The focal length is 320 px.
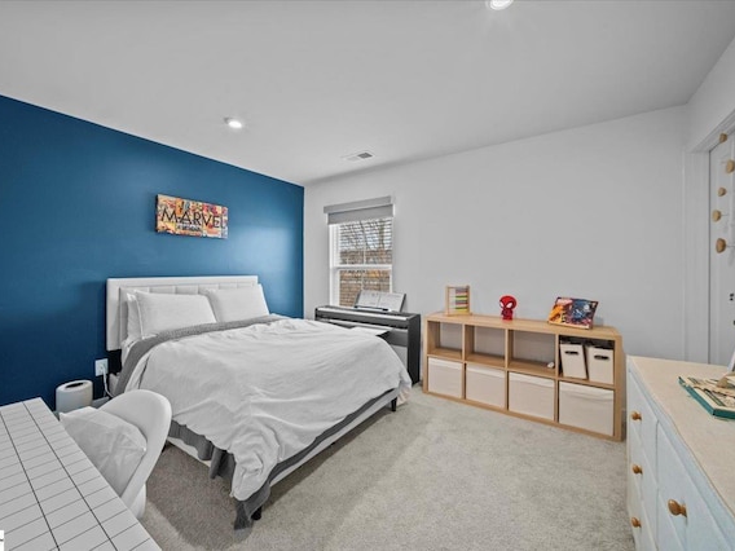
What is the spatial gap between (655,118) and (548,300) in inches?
64.2

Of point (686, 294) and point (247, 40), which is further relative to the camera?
point (686, 294)

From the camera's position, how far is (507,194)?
3.20 metres

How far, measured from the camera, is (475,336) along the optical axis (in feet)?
11.0

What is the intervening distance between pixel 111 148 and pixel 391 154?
8.70 feet

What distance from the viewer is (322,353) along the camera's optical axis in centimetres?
220

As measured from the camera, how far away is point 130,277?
9.56ft

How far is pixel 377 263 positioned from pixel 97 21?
318 centimetres

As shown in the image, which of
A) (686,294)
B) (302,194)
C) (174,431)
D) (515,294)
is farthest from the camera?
(302,194)

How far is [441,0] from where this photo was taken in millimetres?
1505

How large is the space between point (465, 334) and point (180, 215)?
3131 mm

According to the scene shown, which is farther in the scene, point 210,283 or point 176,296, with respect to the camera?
point 210,283

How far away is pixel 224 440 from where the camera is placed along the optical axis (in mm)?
1581

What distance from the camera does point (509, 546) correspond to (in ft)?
4.89

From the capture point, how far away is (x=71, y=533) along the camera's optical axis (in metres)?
0.59

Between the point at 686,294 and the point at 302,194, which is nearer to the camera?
the point at 686,294

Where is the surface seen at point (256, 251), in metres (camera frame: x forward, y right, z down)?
(4.08, -1.45, -0.31)

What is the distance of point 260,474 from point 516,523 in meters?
1.29

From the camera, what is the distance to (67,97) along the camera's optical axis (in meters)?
2.24

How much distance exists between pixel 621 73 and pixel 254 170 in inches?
141

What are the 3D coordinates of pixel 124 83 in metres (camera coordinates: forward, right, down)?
(2.09, -1.65, -1.30)

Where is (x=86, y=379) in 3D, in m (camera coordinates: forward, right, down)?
(2.63, -2.42, 0.89)

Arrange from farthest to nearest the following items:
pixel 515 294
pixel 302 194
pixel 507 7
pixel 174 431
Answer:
pixel 302 194 → pixel 515 294 → pixel 174 431 → pixel 507 7
